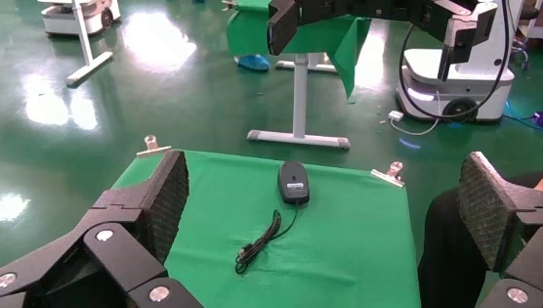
point <429, 98> z-depth (meters) = 2.38
depth reading for point <265, 141> (meters) = 2.47
the mouse at pixel <293, 183>/point <438, 125> farther from lens = point <438, 125>
point <280, 181> depth estimate (meters) = 0.85
